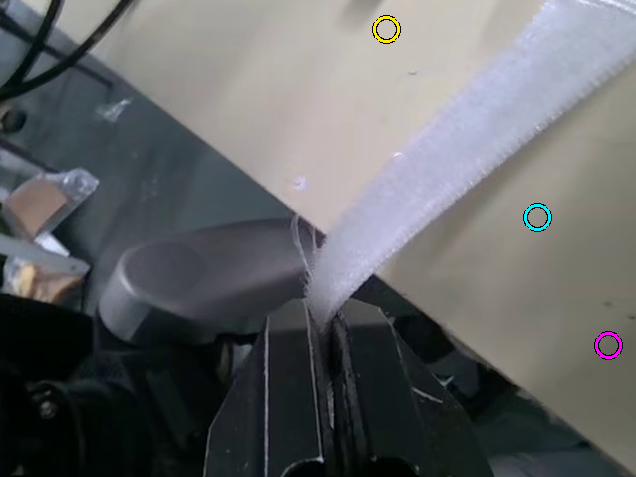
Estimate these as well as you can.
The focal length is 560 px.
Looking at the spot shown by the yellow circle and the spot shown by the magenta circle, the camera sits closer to the spot shown by the magenta circle.
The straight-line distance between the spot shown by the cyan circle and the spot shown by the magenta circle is 3.1 cm.
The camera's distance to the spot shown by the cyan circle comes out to 12.8 cm.
